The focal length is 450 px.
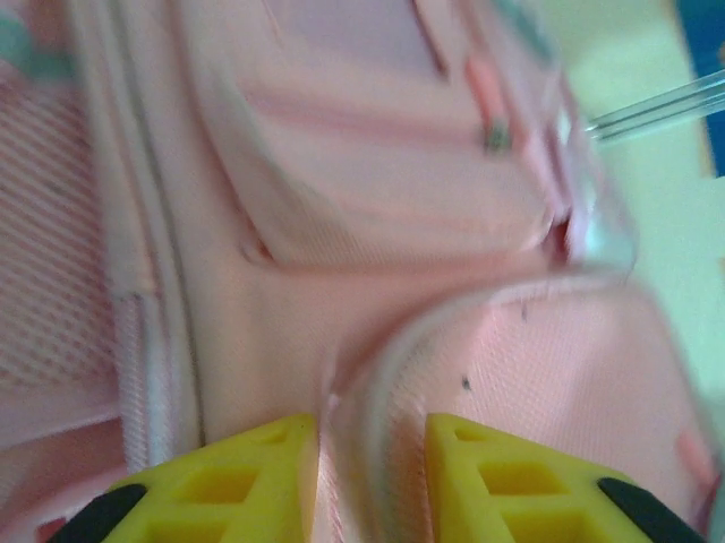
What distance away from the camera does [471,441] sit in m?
0.077

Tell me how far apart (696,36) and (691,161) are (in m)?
0.177

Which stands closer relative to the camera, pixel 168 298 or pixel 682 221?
pixel 168 298

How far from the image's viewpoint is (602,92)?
647 millimetres

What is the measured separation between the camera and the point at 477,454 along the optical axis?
7.2 centimetres

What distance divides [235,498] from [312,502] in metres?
0.022

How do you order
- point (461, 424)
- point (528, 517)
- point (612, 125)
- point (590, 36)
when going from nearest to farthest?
point (528, 517)
point (461, 424)
point (590, 36)
point (612, 125)

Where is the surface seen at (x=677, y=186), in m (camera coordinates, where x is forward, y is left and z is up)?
(0.649, -0.464, 0.125)

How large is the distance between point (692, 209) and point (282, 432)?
747 mm

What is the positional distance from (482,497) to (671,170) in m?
0.767

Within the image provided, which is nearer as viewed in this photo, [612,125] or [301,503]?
[301,503]

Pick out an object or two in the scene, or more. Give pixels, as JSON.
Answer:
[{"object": "bag", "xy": [385, 373]}]

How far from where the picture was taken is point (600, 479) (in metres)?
0.064

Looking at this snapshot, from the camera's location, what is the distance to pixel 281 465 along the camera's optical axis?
2.74 inches

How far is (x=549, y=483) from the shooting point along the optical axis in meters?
0.066

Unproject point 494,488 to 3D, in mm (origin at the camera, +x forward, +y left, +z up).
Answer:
(72, -21, -35)

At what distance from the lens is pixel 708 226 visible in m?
0.619

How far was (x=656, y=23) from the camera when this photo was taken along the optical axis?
0.520 m
